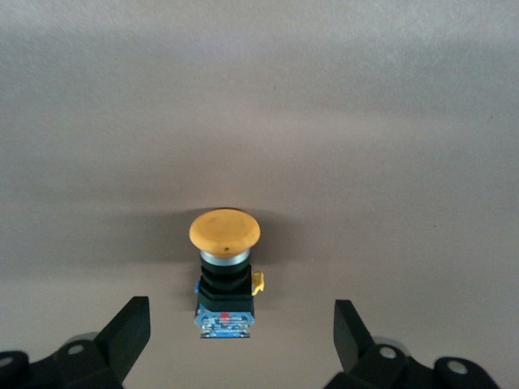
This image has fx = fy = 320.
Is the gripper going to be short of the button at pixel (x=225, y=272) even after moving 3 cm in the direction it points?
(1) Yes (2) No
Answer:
2
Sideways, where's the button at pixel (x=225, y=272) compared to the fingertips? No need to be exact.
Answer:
Left: 1 cm.
